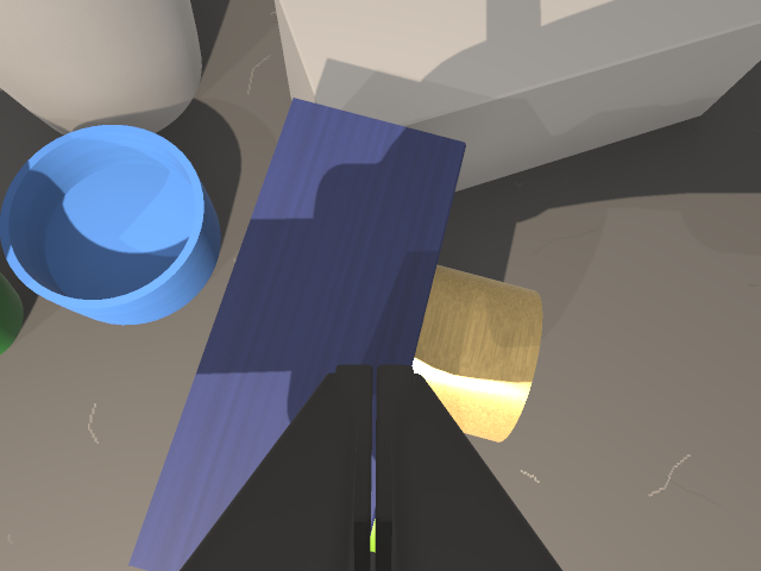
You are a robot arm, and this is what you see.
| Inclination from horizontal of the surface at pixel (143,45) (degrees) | 87 |
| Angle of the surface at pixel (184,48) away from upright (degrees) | 5 |
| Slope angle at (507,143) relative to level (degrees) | 90 |
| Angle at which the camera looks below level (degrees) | 74 |
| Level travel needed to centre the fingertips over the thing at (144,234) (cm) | 12 |
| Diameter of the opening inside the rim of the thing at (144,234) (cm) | 6 |
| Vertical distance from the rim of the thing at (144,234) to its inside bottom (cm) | 2 |
